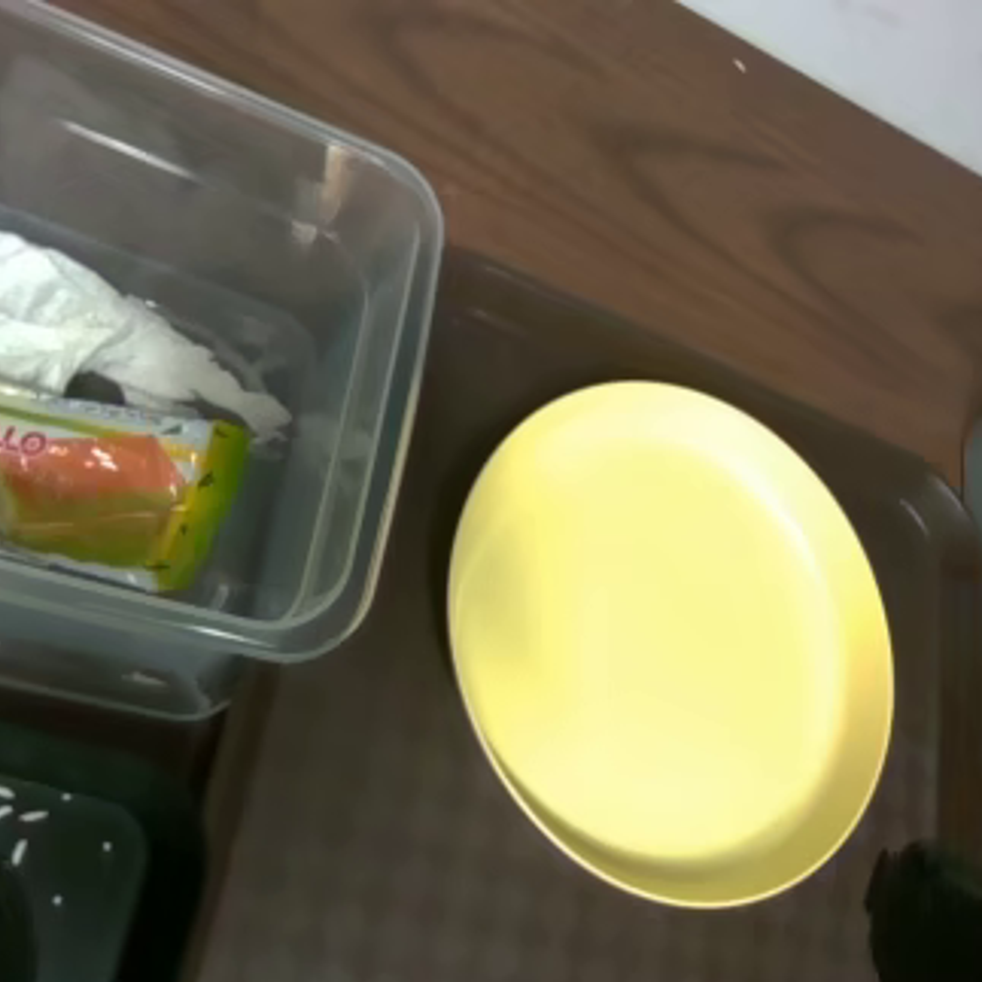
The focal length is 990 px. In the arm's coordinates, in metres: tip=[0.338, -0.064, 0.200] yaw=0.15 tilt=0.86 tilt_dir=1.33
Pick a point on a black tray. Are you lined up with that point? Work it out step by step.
Black tray: pixel (110, 892)
Going straight down, the gripper lands at: (141, 878)
Error right in the picture ≈ -0.008 m
Error up in the picture ≈ -0.004 m
Picture right, in the arm's axes = (cos(yaw), sin(yaw)) = (cos(0.15), sin(0.15)) = (0.989, 0.149)
Picture up, in the arm's axes = (-sin(yaw), cos(yaw)) = (-0.149, 0.989)
Move = error right × picture right + error up × picture up = -0.008 × (0.989, 0.149) + (-0.004) × (-0.149, 0.989) = (-0.007, -0.005) m
Goal = tip + move = (0.338, -0.064) + (-0.007, -0.005) = (0.331, -0.069) m
Length of the move = √((-0.007)² + (-0.005)²) = 0.009 m
Lined up (within 0.02 m)? 0.009 < 0.02, so yes
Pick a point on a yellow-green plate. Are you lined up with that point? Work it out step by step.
Yellow-green plate: pixel (673, 643)
Going straight down, the gripper lands at: (141, 878)
Error right in the picture ≈ 0.181 m
Error up in the picture ≈ 0.085 m
Picture right, in the arm's axes = (cos(yaw), sin(yaw)) = (cos(0.15), sin(0.15)) = (0.989, 0.149)
Picture up, in the arm's axes = (-sin(yaw), cos(yaw)) = (-0.149, 0.989)
Move = error right × picture right + error up × picture up = 0.181 × (0.989, 0.149) + 0.085 × (-0.149, 0.989) = (0.166, 0.111) m
Goal = tip + move = (0.338, -0.064) + (0.166, 0.111) = (0.504, 0.047) m
Length of the move = √(0.166² + 0.111²) = 0.200 m
Lined up (within 0.02 m)? 0.200 ≥ 0.02, so no
